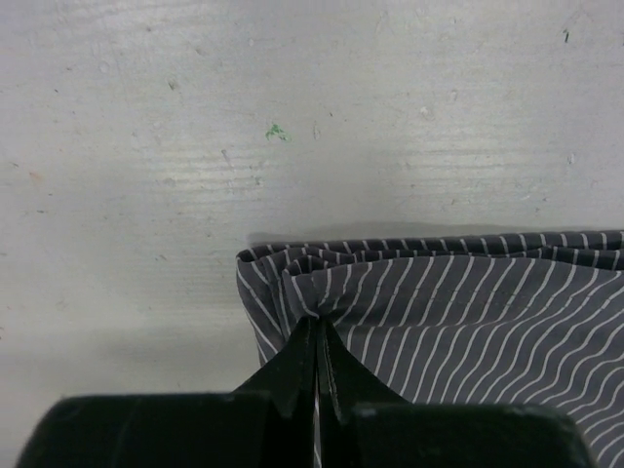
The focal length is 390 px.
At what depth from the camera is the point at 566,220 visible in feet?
0.466

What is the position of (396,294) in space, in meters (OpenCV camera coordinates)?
(0.030, 0.021, 0.150)

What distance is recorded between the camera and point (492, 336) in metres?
0.171

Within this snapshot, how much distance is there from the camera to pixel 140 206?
0.471 feet

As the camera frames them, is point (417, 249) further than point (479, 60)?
Yes

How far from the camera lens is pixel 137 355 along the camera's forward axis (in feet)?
0.638

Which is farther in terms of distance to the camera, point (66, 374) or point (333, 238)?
point (66, 374)

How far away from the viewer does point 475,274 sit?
14.7cm

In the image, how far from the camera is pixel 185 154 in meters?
0.131

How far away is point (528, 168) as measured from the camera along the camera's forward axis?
0.434ft

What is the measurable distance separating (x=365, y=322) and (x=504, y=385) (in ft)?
0.291

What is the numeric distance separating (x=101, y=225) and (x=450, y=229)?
0.447 feet

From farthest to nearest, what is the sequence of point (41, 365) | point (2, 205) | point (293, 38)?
point (41, 365) → point (2, 205) → point (293, 38)

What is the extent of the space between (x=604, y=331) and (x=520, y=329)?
0.119ft

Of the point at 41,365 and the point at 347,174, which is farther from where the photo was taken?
the point at 41,365

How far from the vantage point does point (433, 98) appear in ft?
0.397

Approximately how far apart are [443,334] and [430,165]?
7.8cm

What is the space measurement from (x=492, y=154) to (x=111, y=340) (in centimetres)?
18.9

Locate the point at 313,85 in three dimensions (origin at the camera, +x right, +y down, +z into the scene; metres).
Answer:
(-0.002, -0.048, 0.119)

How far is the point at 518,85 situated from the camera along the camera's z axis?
11.6 centimetres

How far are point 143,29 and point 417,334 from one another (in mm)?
150

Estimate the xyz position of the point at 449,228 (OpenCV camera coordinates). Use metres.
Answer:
(0.050, -0.004, 0.148)

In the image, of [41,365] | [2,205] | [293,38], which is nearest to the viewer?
[293,38]
